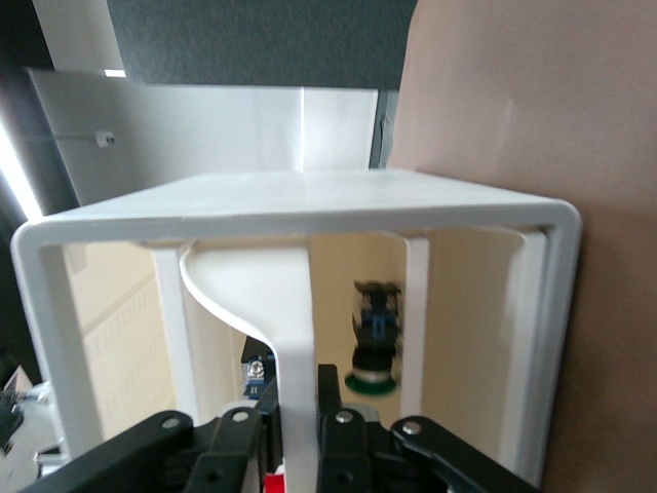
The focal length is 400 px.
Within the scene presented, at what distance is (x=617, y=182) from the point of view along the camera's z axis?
0.647 ft

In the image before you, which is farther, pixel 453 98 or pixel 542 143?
pixel 453 98

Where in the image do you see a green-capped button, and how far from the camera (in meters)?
(373, 344), 0.276 meters

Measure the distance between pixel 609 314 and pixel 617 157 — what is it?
8.0 centimetres

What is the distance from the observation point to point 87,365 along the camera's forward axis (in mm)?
230

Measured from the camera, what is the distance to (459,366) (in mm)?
300

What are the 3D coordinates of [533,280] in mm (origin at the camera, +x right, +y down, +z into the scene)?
(115, 17, 226)

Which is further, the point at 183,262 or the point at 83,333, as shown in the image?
the point at 83,333

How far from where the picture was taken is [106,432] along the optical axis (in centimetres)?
24.7

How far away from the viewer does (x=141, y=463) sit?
97 mm

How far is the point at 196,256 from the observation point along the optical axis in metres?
0.195

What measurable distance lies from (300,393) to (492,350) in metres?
0.186

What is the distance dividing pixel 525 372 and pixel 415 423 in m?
0.158

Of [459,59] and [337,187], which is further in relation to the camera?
[459,59]

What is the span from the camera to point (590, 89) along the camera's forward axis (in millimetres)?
215

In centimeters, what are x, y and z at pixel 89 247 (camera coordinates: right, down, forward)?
(-14.4, -0.2, 23.5)

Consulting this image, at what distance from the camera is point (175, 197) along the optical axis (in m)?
0.268

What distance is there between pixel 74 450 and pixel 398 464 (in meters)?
0.209
